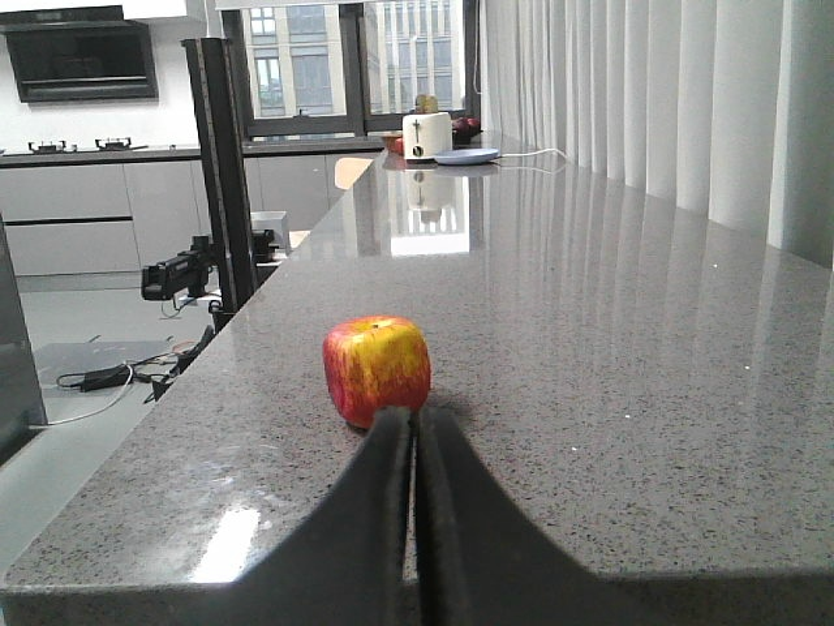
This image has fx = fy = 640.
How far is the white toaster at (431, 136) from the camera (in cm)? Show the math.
Real size ≈ 17.0 cm
Edges: (403, 139), (451, 135)
Apparent size = √((451 − 403)² + (139 − 135)²) = 48 px
Distance = focal length × real size ÷ apparent size = 640 × 17.0 ÷ 48 = 226.7 cm
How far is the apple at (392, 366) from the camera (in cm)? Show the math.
Real size ≈ 6.6 cm
Edges: (327, 381), (428, 358)
Apparent size = √((428 − 327)² + (381 − 358)²) = 104 px
Distance = focal length × real size ÷ apparent size = 640 × 6.6 ÷ 104 = 40.6 cm
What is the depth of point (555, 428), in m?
0.406
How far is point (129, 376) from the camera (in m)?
2.736
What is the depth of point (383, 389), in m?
0.392
